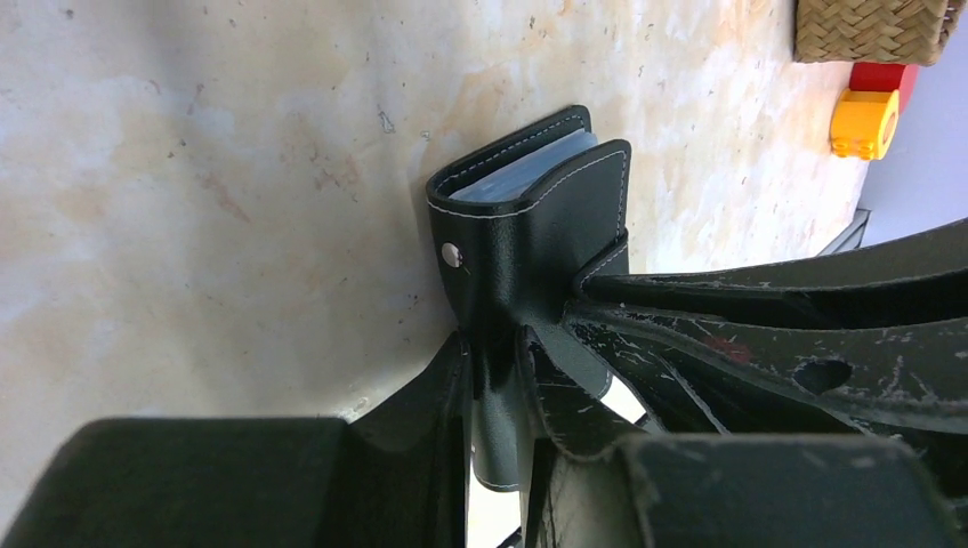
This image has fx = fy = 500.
Q: I'm curious how wide the yellow block is. No need to be exact.
A: 5 cm
Q: What is the distance between the camera and the yellow block? No need to be exact.
A: 36 cm
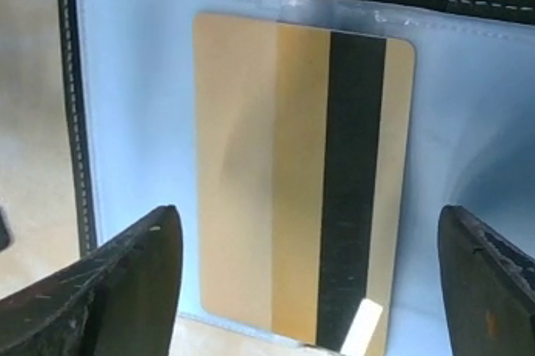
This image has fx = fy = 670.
Q: I'm curious how wide the gold card is. No need to be exact.
A: 5 cm
Q: What is the distance between the camera and the gold card? No need to be exact.
A: 16 cm
